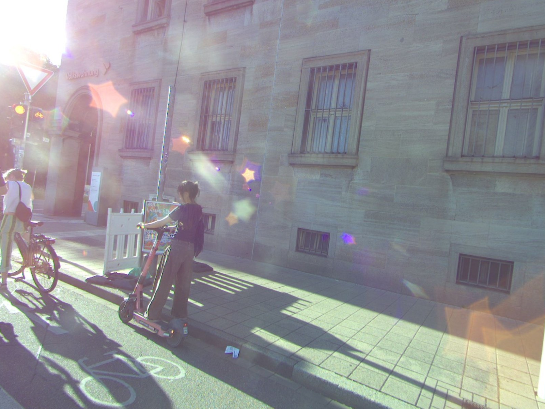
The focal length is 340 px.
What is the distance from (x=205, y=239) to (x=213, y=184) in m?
5.22

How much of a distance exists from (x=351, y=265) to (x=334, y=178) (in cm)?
184

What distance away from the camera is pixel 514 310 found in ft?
17.7

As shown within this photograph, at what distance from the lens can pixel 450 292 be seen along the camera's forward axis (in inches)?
234

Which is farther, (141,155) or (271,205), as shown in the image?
(141,155)

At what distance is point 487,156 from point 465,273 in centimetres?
205

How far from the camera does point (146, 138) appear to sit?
35.7 ft

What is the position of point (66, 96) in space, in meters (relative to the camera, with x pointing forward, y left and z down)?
(14.00, 8.34, -4.18)

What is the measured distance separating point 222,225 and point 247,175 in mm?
1454

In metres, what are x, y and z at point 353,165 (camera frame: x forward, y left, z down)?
(7.04, -1.70, -0.79)

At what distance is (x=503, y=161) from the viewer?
18.3 feet

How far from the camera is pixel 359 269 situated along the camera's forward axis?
685cm

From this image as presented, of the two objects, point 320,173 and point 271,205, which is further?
point 271,205

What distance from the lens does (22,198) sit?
15.9 feet

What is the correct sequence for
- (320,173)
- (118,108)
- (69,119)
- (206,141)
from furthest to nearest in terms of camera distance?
(69,119) → (118,108) → (206,141) → (320,173)

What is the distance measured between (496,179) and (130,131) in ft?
34.8

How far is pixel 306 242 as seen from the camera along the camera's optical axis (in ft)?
25.7

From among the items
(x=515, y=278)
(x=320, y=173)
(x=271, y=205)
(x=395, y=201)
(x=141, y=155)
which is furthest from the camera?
(x=141, y=155)

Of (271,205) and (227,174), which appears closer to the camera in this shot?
(271,205)

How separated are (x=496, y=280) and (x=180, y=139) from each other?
28.1ft

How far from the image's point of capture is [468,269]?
19.6 ft

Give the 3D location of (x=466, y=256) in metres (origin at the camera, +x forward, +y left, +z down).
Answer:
(5.97, -3.53, 0.91)

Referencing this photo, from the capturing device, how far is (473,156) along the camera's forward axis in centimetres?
599
